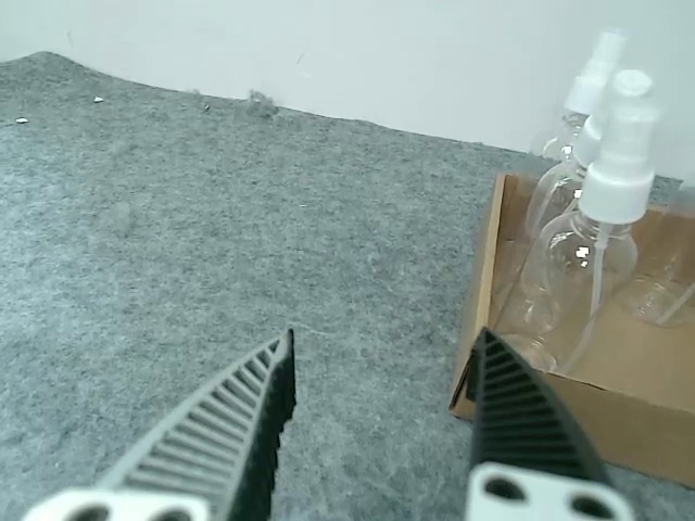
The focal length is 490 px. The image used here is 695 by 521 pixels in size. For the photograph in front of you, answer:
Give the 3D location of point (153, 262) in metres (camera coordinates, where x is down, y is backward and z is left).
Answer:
(-0.001, -0.341, 0.134)

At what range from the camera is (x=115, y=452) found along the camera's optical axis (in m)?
0.243

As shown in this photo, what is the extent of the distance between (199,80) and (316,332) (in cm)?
41.7

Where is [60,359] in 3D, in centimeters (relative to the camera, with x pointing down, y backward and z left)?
(5.4, -27.7, 16.2)

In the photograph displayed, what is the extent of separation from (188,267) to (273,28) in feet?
1.055

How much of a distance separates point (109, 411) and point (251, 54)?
1.418 feet

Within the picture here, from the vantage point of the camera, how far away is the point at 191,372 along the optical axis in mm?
276

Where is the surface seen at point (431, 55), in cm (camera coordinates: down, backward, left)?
(-21.3, -50.2, -8.6)

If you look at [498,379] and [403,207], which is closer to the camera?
[498,379]

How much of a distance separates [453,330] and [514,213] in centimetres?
11.0

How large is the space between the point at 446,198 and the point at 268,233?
164mm

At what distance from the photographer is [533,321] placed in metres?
0.293

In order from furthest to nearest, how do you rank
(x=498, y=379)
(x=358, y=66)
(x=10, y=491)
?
(x=358, y=66), (x=10, y=491), (x=498, y=379)

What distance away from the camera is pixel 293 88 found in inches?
22.38

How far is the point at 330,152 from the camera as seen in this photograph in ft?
1.588

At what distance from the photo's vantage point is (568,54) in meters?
0.461

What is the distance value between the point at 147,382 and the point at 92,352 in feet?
0.133

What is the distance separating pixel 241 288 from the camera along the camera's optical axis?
0.330 m

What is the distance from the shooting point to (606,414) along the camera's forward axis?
0.223 meters

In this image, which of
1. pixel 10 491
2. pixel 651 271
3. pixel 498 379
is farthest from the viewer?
pixel 651 271

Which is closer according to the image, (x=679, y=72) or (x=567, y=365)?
(x=567, y=365)

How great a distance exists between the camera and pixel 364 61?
0.526 metres
